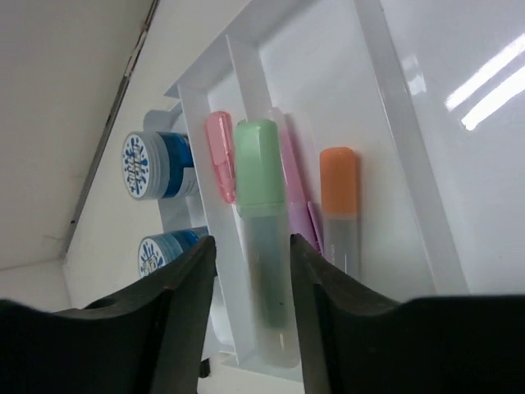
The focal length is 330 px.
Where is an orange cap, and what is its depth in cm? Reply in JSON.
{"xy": [338, 160], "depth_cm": 20.4}
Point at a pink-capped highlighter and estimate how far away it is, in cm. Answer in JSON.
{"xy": [219, 129], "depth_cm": 29.4}
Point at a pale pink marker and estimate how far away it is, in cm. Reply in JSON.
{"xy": [299, 219], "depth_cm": 22.8}
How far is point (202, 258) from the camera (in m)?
0.113
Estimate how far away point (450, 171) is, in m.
0.171
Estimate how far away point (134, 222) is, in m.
0.483
